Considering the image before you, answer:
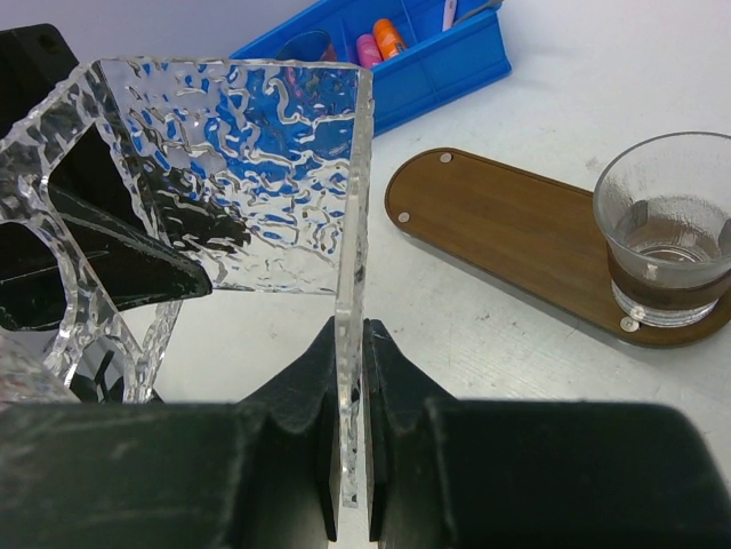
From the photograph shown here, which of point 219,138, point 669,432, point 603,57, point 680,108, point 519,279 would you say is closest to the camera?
point 669,432

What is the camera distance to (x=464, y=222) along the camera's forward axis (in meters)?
0.411

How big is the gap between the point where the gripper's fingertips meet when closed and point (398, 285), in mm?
297

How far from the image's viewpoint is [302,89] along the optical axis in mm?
128

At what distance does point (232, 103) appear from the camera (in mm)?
130

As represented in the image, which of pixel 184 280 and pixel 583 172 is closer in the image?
pixel 184 280

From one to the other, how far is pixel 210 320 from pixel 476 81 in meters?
0.417

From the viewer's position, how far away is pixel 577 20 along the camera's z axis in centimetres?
49.7

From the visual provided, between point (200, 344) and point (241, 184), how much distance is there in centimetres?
42.3

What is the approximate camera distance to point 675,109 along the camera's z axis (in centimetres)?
39.7

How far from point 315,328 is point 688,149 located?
342mm

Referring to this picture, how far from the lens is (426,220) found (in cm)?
43.2

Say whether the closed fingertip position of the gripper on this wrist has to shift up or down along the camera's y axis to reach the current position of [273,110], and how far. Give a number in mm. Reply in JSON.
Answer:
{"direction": "up", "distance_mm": 67}

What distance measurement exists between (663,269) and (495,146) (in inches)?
10.70

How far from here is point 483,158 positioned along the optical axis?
433mm

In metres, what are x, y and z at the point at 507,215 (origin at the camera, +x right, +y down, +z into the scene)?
(0.127, -0.050, 0.395)

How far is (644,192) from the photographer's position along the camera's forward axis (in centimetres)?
27.2

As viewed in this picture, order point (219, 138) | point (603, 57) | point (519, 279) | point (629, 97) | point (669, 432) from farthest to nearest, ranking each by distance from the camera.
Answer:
1. point (603, 57)
2. point (629, 97)
3. point (519, 279)
4. point (219, 138)
5. point (669, 432)

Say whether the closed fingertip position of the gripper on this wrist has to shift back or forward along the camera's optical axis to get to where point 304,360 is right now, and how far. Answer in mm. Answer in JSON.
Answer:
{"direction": "back", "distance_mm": 45}

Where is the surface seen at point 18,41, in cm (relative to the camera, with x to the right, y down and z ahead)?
(-13.5, -9.1, 17.5)

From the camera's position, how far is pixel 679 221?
0.949 feet

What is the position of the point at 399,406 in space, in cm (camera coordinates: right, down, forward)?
(0.6, 2.3, 7.8)

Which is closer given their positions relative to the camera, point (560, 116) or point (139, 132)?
point (139, 132)

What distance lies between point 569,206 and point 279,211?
296 mm

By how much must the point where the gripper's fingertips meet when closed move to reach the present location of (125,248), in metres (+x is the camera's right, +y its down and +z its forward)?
(-0.085, -0.028, 0.015)

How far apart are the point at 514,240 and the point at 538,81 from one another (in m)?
0.214

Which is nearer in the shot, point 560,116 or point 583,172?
point 583,172
